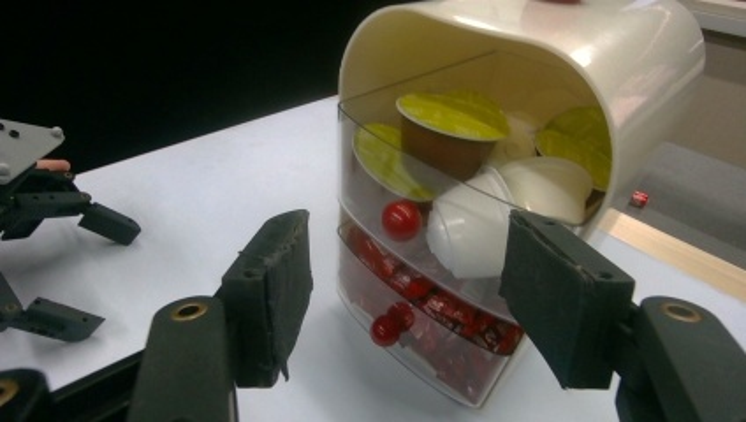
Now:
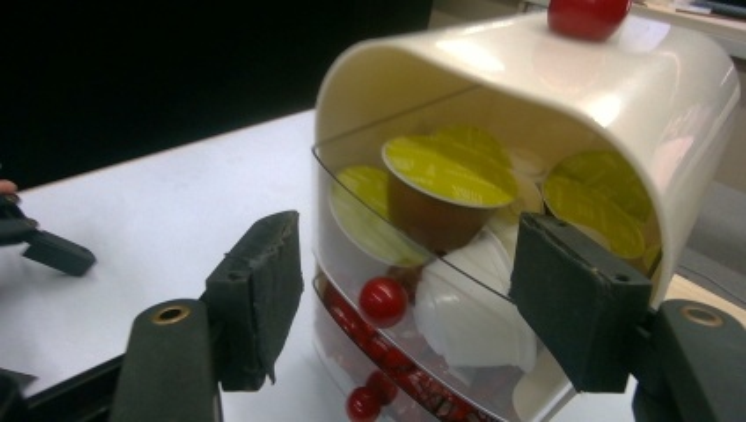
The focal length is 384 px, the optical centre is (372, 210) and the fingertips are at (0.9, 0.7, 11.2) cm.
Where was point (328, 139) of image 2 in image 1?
[351, 97]
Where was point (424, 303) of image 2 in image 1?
[436, 225]
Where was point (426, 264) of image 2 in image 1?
[437, 196]
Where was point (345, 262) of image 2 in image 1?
[369, 203]
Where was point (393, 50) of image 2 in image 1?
[406, 11]
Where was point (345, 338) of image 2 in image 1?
[370, 277]
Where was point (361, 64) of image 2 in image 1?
[379, 26]
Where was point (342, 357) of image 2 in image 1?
[364, 299]
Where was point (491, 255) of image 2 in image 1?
[491, 184]
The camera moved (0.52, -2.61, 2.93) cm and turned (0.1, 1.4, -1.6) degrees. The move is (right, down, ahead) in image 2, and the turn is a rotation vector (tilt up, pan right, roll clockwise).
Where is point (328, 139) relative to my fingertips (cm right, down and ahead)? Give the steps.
Same point in image 1: (351, 97)
Lens distortion: small
With the camera's turn undone = (351, 97) rotated by (-0.1, -1.4, 1.6) degrees = (345, 97)
Shift in y = 97 - 139 = -42 px
Pixels from centre = 97 - 210 = -113 px
Depth = (focal length × move down - pixels from centre × move ahead) / shift = (384 × (-2.61) - (-113) × 2.93) / (-42) = (-1002.24 - (-331.09)) / (-42) = -671.15 / (-42) = 16.0 cm
Right of the camera = (x - centre x) × depth / focal length = (328 - 372) × 16.0 / 384 = -1.8 cm
Down from the camera = (y - centre y) × depth / focal length = (139 - 210) × 16.0 / 384 = -3.0 cm
Offset = (right, down, depth) - fingertips = (-1.8, -3.0, 16.0) - (0.9, 0.7, 11.2) = (-2.7, -3.7, 4.8) cm
If I closed now, would that point be between the fingertips? no
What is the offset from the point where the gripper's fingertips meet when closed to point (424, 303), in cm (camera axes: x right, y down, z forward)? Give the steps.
Same point in image 1: (436, 225)
Lens distortion: small
With the camera's turn undone = (436, 225) rotated by (-0.1, -1.4, 1.6) degrees = (426, 227)
Shift in y = 227 - 303 = -76 px
Pixels from centre = 227 - 210 = 17 px
Depth = (focal length × move down - pixels from centre × move ahead) / shift = (384 × (-2.61) - 17 × 2.93) / (-76) = (-1002.24 - 49.81) / (-76) = -1052.05 / (-76) = 13.8 cm
Right of the camera = (x - centre x) × depth / focal length = (424 - 372) × 13.8 / 384 = 1.9 cm
Down from the camera = (y - centre y) × depth / focal length = (303 - 210) × 13.8 / 384 = 3.3 cm
Offset = (right, down, depth) - fingertips = (1.9, 3.3, 13.8) - (0.9, 0.7, 11.2) = (1.0, 2.6, 2.6) cm
If I closed now, would that point be between the fingertips? no
